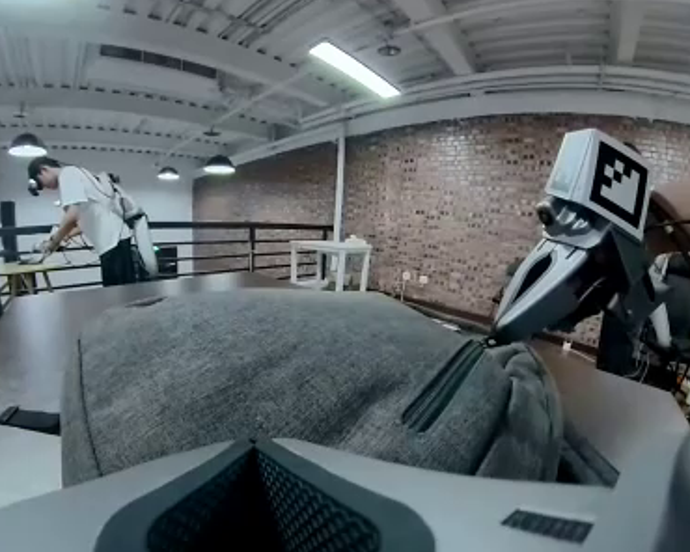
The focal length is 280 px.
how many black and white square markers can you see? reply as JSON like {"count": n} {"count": 1}
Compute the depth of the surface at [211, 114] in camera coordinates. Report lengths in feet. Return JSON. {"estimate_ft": 13.5}
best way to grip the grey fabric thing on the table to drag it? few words pinch a fold or strap, pull gently
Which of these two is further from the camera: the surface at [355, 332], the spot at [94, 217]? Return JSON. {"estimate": "spot at [94, 217]"}
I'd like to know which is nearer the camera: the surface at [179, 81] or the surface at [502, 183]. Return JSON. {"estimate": "surface at [179, 81]"}
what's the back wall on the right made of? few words reddish-brown brick
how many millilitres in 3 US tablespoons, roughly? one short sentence Three US tablespoons is about 44 millilitres.
